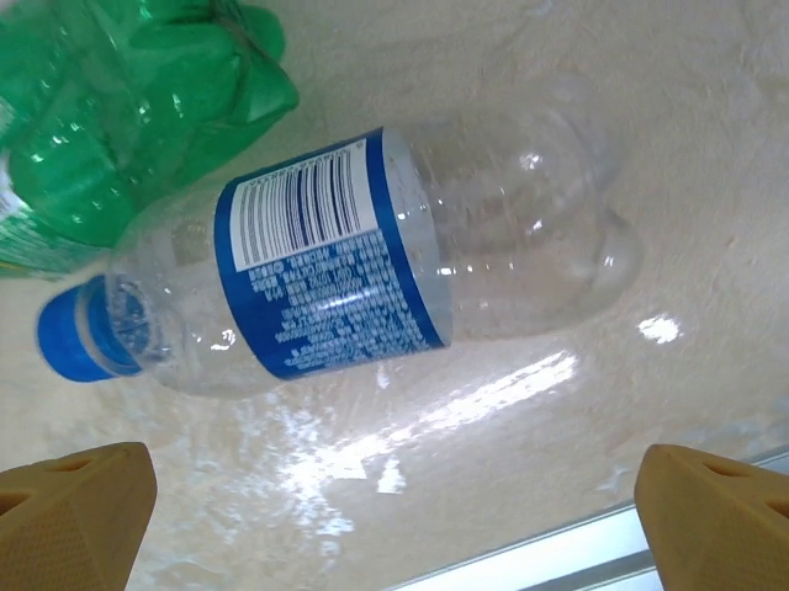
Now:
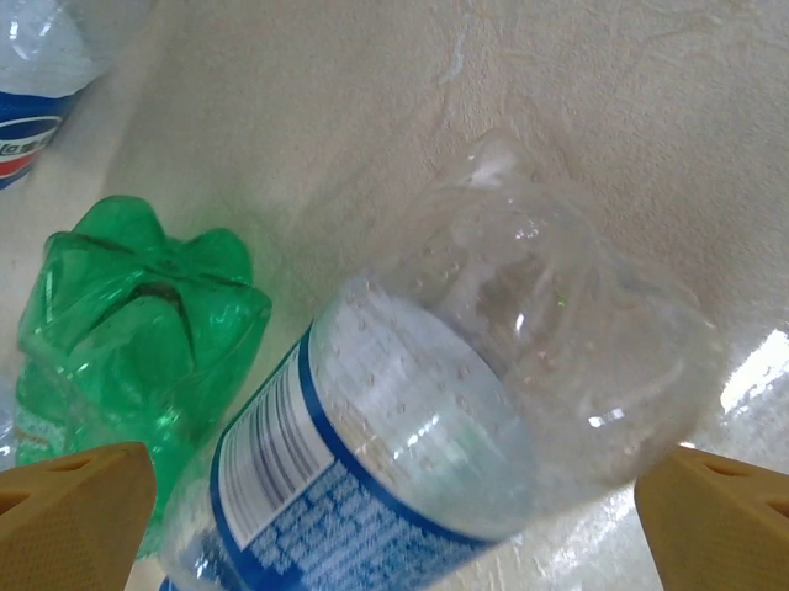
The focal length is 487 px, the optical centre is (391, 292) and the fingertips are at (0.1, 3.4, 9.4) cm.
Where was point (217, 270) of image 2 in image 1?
[266, 48]
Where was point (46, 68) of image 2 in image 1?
out of view
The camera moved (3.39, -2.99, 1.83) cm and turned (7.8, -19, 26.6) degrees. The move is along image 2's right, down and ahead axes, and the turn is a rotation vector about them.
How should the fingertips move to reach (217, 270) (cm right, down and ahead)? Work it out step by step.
In image 1: (266, 48)
Lens distortion: small
Without the rotation = (266, 48) rotated by (-7.8, 19, -26.6) degrees = (356, 173)
Disparity in x = 356 - 217 = 139 px
Pixels from centre = 356 - 391 = -35 px
Depth = (focal length × move right - pixels from centre × move ahead) / disparity = (487 × 3.39 - (-35) × 1.83) / 139 = (1650.93 - (-64.05)) / 139 = 1714.98 / 139 = 12.3 cm
Right of the camera = (x - centre x) × depth / focal length = (217 - 391) × 12.3 / 487 = -4.4 cm
Down from the camera = (y - centre y) × depth / focal length = (270 - 292) × 12.3 / 487 = -0.6 cm
From the fingertips = (right, down, depth) - fingertips = (-4.4, -0.6, 12.3) - (0.1, 3.4, 9.4) = (-4.5, -4.0, 2.9) cm
Would the fingertips close on that exact spot? no
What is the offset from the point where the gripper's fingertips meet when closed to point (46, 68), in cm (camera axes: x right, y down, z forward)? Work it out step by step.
In image 1: out of view, so can't triangulate
Depth by eye ≈ 11.8 cm
Right of the camera ≈ -8.5 cm
Down from the camera ≈ -5.5 cm
From the fingertips = (right, down, depth) - fingertips = (-8.5, -5.5, 11.8) - (0.1, 3.4, 9.4) = (-8.6, -8.9, 2.4) cm
Would the fingertips close on that exact spot? no
